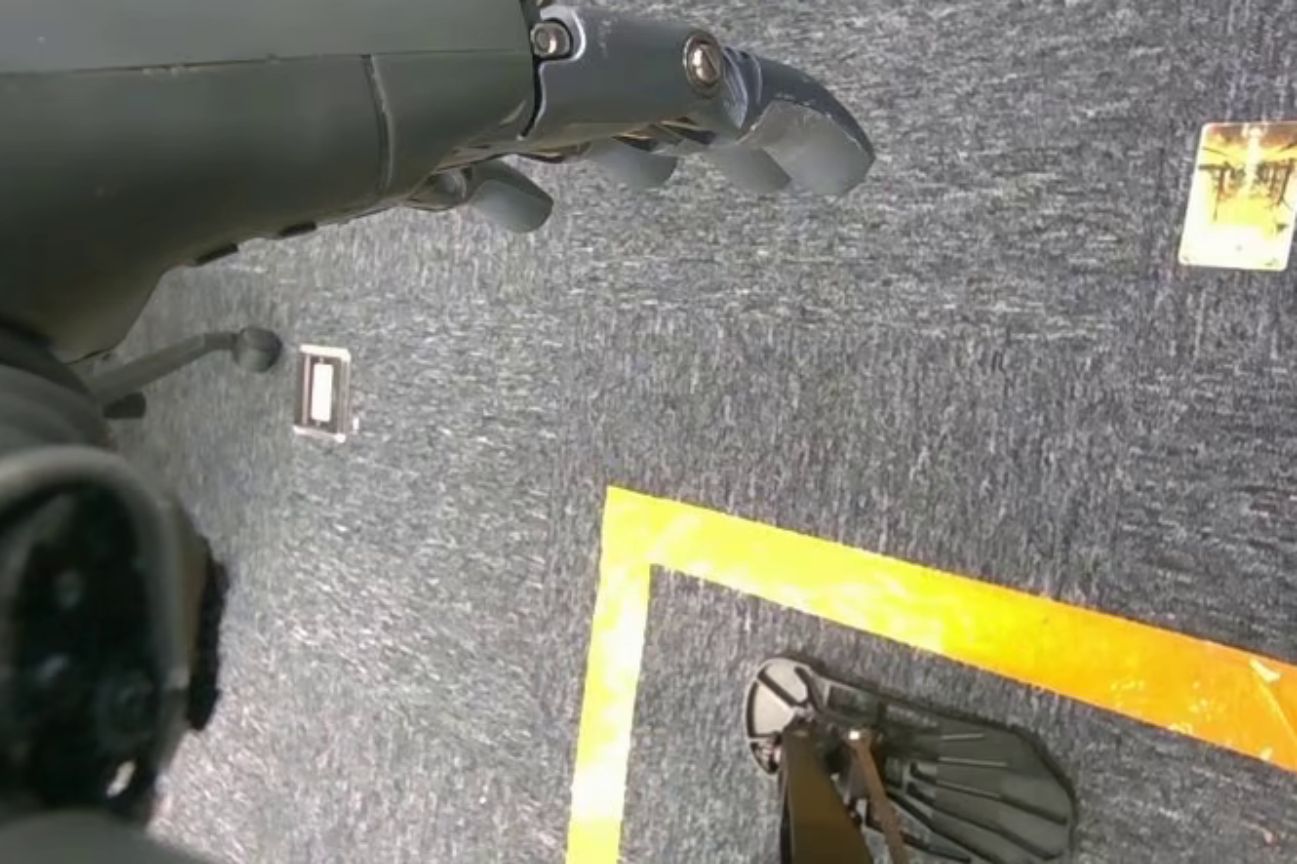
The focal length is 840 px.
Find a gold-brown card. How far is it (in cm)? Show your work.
Position in the image: (1251, 153)
Edges: (1232, 268), (1258, 123)
Span in the image = sqrt((1258 - 1232)^2 + (268 - 123)^2) = 147 px
Actual span ≈ 8.2 cm
Distance from the camera = focal length * actual span / span in the image = 840 * 8.2 / 147 = 46.9 cm
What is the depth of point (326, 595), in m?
0.983
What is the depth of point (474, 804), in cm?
84.6
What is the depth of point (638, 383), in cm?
71.8
